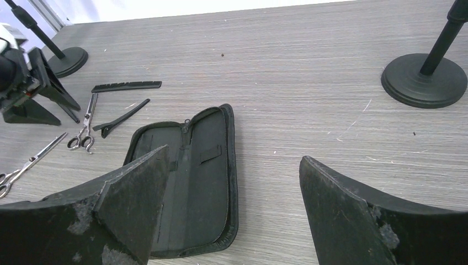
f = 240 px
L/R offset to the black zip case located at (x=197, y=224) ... left by 4.5cm
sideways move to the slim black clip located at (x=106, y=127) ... left by 23.8cm
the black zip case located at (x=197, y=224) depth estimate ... 30.3cm
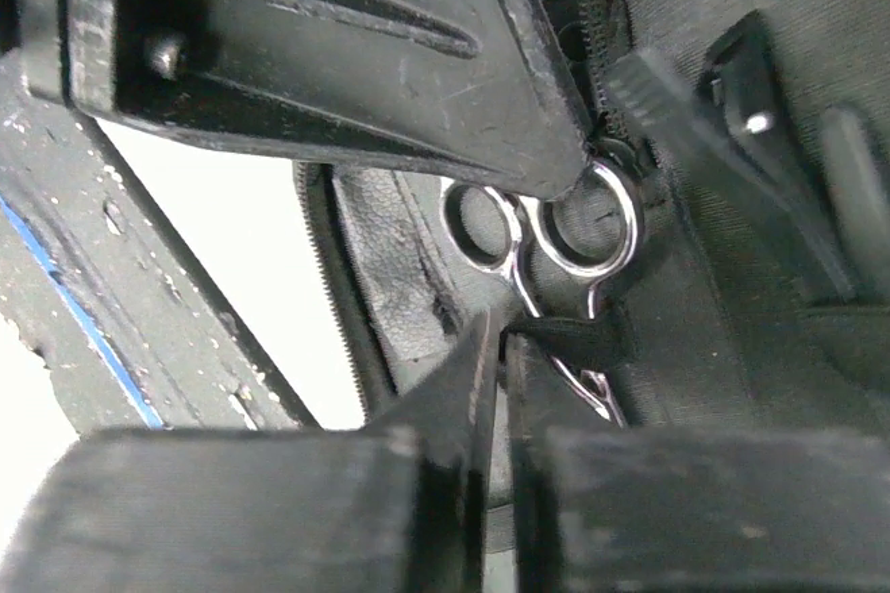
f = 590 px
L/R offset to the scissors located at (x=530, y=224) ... right by 0.7cm
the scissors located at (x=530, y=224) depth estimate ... 15.5cm
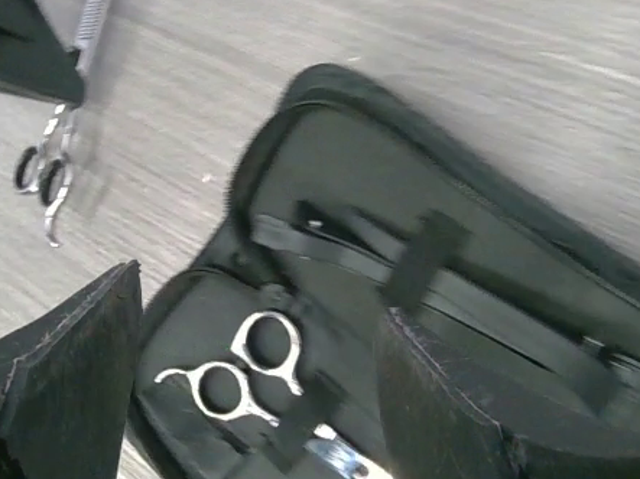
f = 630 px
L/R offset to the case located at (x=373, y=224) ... right by 4.5cm
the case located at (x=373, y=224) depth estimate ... 23.5cm
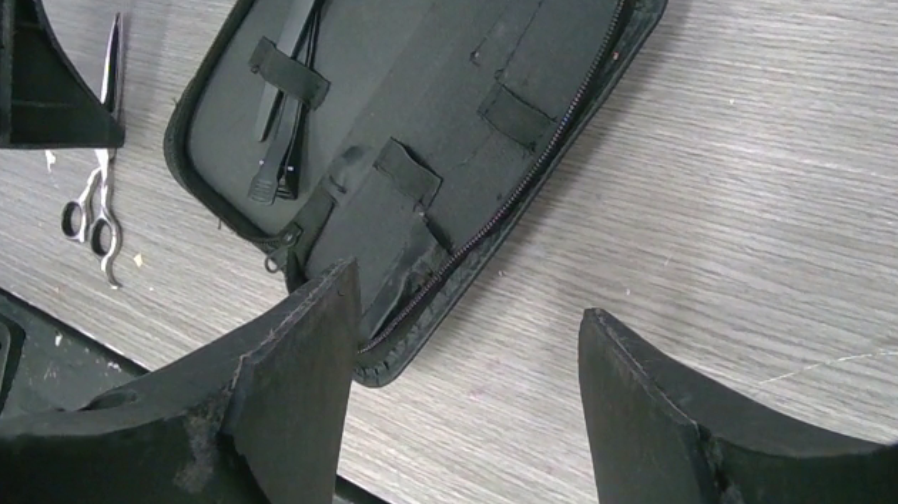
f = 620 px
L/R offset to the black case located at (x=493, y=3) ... right by 1.1cm
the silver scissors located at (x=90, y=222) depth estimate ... 39.0cm
